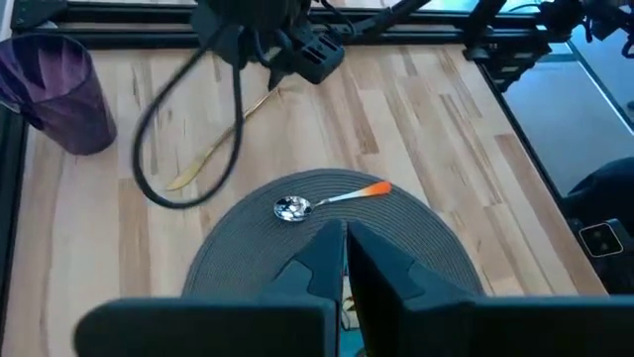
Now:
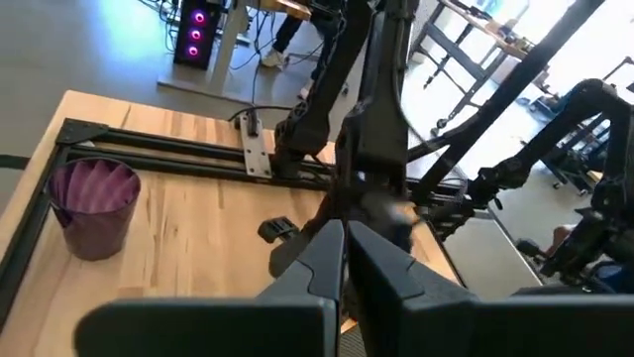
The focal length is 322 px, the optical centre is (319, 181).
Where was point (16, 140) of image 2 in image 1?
hidden
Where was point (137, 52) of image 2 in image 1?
out of view
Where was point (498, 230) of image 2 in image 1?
[586, 76]
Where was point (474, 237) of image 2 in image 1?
[548, 86]
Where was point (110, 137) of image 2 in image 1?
[74, 14]
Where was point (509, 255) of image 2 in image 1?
[593, 102]
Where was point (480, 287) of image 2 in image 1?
[551, 141]
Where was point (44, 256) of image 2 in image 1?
[37, 155]
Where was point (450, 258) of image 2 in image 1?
[508, 108]
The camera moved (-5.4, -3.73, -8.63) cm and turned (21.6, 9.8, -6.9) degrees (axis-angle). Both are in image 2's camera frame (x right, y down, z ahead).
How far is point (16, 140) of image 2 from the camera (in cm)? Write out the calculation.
In image 1: hidden, so can't triangulate
Estimated depth ≈ 141.6 cm
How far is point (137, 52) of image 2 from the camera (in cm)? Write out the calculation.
In image 1: out of view, so can't triangulate
Estimated depth ≈ 226.7 cm
